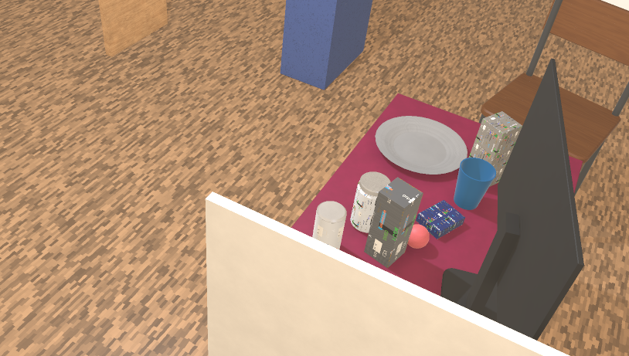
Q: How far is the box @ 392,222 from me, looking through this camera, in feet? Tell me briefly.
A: Close to 4.2 ft.
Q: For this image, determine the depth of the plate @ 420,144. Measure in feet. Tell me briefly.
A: 5.6 ft, roughly.
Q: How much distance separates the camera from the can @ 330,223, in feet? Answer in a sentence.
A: That's 4.2 ft.
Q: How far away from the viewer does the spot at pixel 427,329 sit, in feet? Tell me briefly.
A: 2.9 ft, roughly.
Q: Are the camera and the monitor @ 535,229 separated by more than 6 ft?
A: no
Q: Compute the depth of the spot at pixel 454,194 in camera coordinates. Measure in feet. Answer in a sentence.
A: I'd estimate 5.1 ft.
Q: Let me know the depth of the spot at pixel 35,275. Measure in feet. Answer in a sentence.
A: That's 6.8 ft.
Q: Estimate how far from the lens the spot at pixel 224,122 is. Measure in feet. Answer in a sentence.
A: The spot at pixel 224,122 sits about 9.3 ft away.
